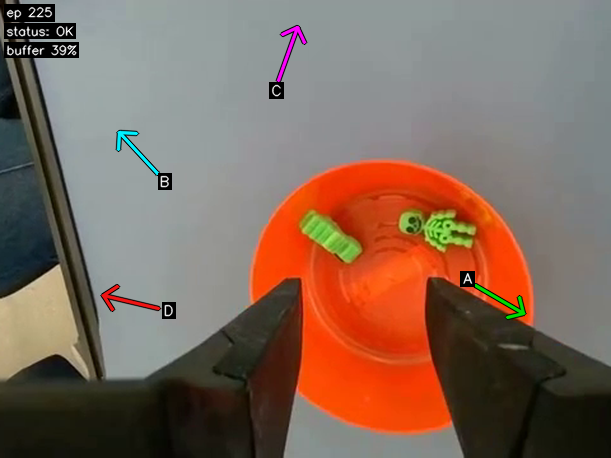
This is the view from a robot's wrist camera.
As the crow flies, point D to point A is 0.252 m.
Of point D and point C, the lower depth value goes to point C.
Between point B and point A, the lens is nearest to point A.
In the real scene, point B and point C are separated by 0.128 m, point to point.
